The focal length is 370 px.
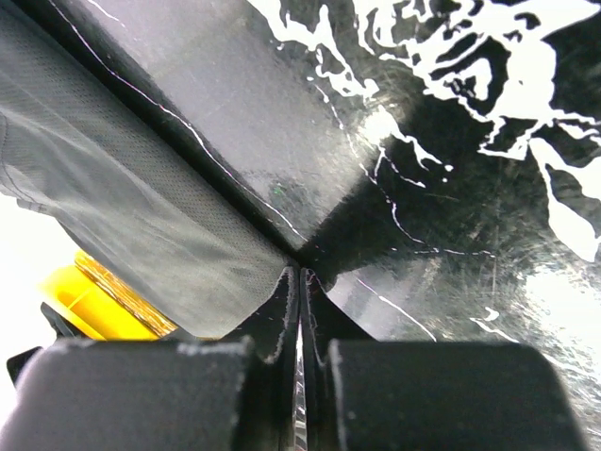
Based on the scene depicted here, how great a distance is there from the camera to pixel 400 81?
0.073m

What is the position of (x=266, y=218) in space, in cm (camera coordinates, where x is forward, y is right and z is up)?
(13.9, -1.3, 0.3)

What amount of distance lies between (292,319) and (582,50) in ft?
0.260

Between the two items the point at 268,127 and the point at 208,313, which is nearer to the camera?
the point at 268,127

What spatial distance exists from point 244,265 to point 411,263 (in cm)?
7.9

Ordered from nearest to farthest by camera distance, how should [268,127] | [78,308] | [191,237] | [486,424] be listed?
[486,424] < [268,127] < [191,237] < [78,308]

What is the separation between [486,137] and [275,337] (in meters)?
0.060

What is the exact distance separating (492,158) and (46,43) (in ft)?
0.512

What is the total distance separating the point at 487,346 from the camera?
0.110ft

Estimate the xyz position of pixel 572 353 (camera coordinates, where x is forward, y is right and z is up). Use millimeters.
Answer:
(98, 73, -35)

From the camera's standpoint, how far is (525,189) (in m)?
0.073

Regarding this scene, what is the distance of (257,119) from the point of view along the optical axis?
0.104m

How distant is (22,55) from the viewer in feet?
0.463

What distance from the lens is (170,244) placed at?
18.9cm

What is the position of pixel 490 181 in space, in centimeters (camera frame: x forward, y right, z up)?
(7.7, 4.0, 0.9)

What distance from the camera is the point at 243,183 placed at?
5.16 inches

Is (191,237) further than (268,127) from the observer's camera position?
Yes

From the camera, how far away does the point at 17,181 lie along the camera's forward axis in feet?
0.755

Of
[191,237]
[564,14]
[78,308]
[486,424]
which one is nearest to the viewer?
[486,424]

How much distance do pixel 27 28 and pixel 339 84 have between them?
12.7 centimetres

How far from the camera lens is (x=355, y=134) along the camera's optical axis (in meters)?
0.088

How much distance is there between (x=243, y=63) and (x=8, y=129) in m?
0.170

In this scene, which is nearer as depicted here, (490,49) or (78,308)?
(490,49)
